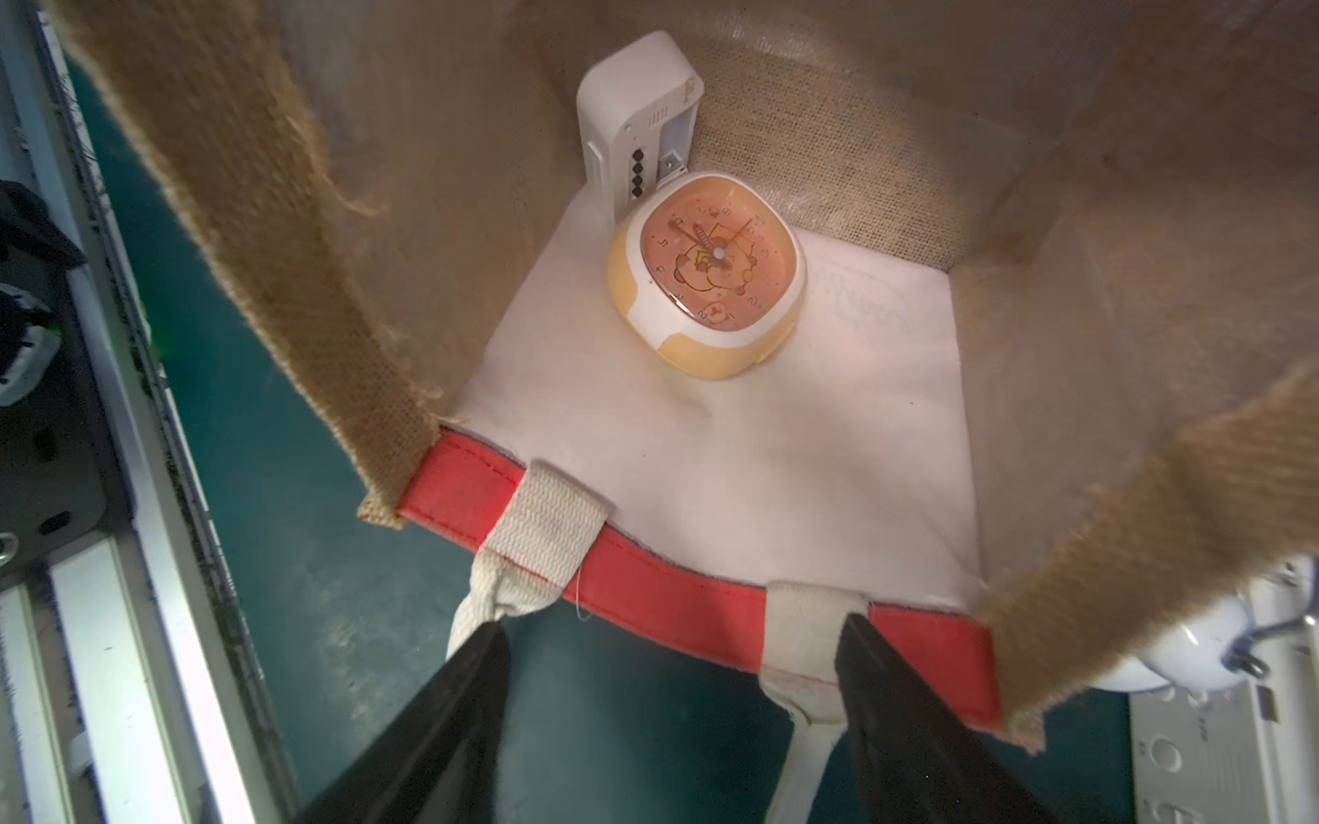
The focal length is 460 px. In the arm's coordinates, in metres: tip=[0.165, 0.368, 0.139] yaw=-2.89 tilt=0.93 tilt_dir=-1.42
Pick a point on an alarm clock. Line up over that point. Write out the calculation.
Alarm clock: at (707, 264)
Where the gripper would land: (622, 657)
Offset right in the image: about 0.026 m
Offset up in the image: about 0.140 m
Image right, in the arm's axes = (cos(yaw), sin(yaw)) = (cos(-2.89), sin(-2.89)) = (-0.969, -0.249)
Image up, in the arm's axes = (-sin(yaw), cos(yaw)) = (0.249, -0.969)
Move = offset right * image right + offset up * image up = 0.026 * (-0.969, -0.249) + 0.140 * (0.249, -0.969) = (0.010, -0.142) m
New position = tip + move = (0.165, 0.368) + (0.010, -0.142) = (0.175, 0.226) m
Distance to move = sqrt(0.010^2 + (-0.142)^2) = 0.142 m
Lined up to begin with (within 0.02 m)? 0.142 >= 0.02, so no
